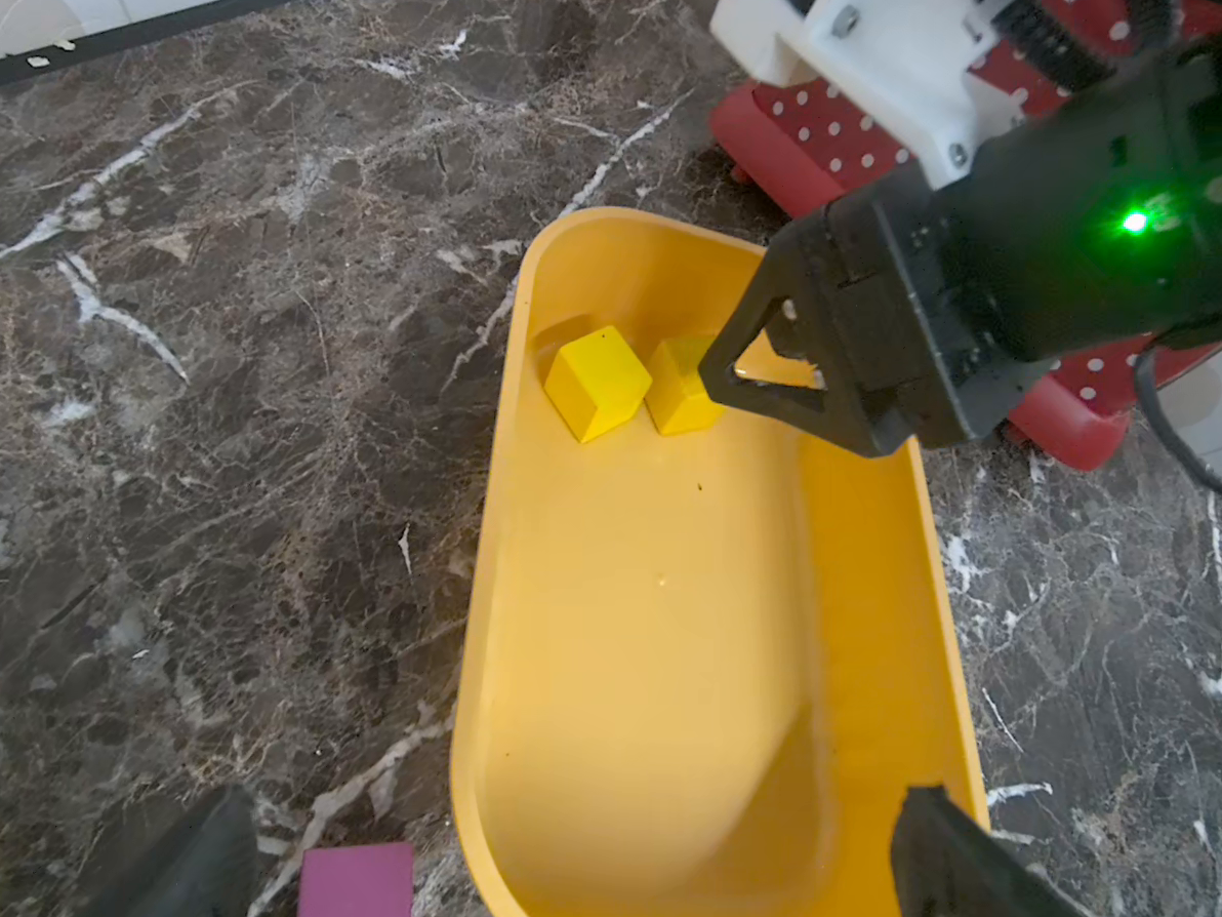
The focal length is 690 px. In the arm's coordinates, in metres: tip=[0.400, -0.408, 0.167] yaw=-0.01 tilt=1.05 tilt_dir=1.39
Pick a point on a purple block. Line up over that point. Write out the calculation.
Purple block: at (354, 915)
Where the gripper would land: (475, 851)
Error right in the picture ≈ -0.026 m
Error up in the picture ≈ -0.012 m
Picture right, in the arm's axes = (cos(yaw), sin(yaw)) = (cos(-0.01), sin(-0.01)) = (1.000, -0.010)
Picture up, in the arm's axes = (-sin(yaw), cos(yaw)) = (0.010, 1.000)
Move = error right × picture right + error up × picture up = -0.026 × (1.000, -0.010) + (-0.012) × (0.010, 1.000) = (-0.026, -0.012) m
New position = tip + move = (0.400, -0.408) + (-0.026, -0.012) = (0.374, -0.420) m
Length of the move = √((-0.026)² + (-0.012)²) = 0.029 m
Lined up before moving (within 0.02 m)? 0.029 ≥ 0.02, so no
